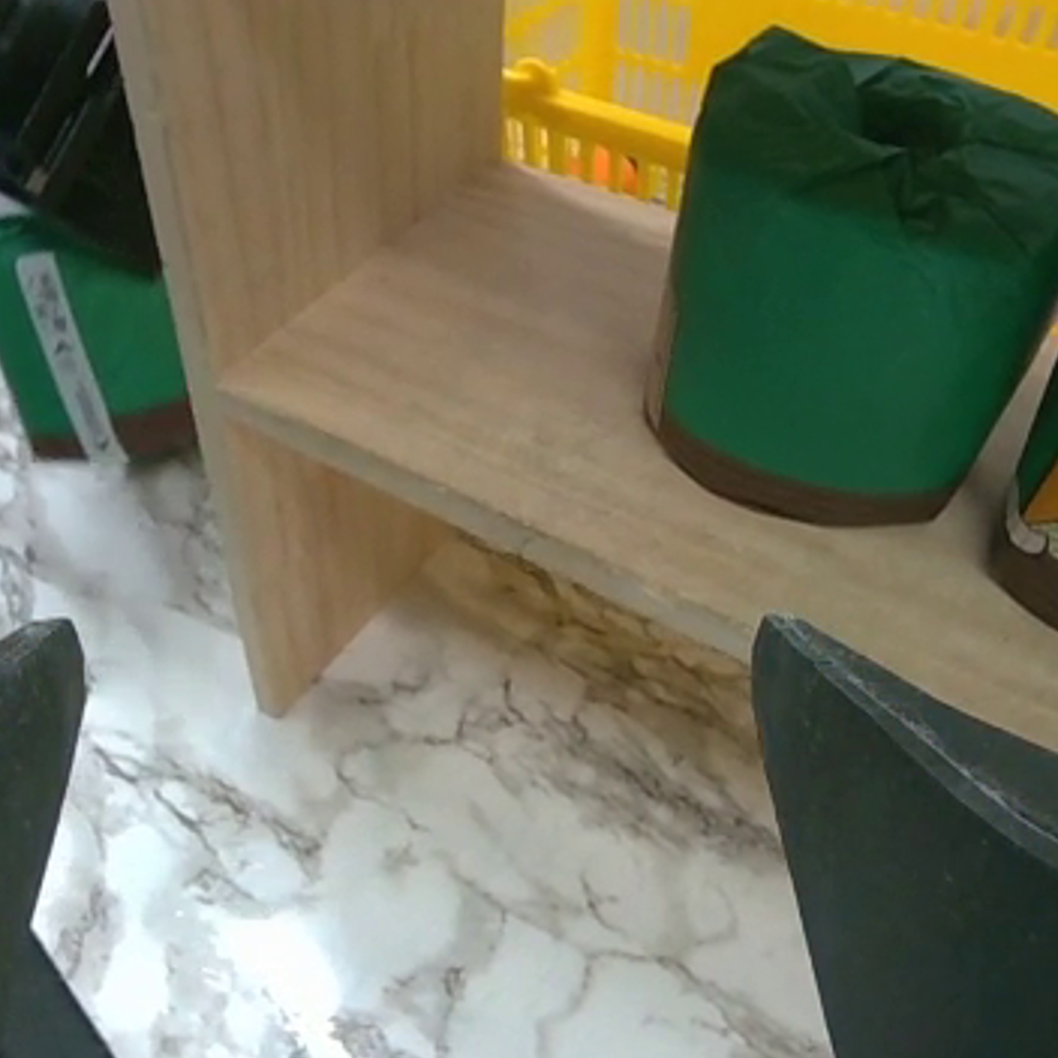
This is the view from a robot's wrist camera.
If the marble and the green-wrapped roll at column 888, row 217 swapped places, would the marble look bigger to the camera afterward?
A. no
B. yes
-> B. yes
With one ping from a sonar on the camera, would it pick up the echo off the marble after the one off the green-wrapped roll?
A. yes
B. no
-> A. yes
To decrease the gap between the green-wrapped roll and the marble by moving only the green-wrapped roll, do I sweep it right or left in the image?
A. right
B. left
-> B. left
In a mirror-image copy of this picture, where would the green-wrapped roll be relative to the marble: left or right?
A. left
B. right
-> A. left
